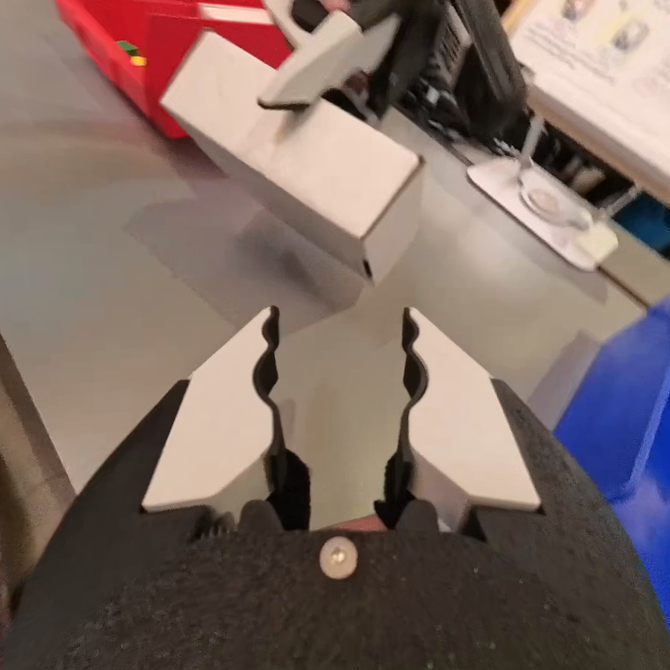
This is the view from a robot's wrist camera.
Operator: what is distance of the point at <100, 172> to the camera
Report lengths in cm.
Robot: That's 29.6 centimeters.
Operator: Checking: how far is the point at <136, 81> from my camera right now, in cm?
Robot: About 30.2 centimeters.
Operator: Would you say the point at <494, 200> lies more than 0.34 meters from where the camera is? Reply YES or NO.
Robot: YES
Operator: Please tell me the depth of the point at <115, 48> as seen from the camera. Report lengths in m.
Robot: Estimated at 0.317 meters.
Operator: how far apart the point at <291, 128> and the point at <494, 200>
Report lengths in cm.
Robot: ~39.4 centimeters
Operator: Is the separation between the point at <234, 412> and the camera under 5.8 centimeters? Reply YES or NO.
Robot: NO
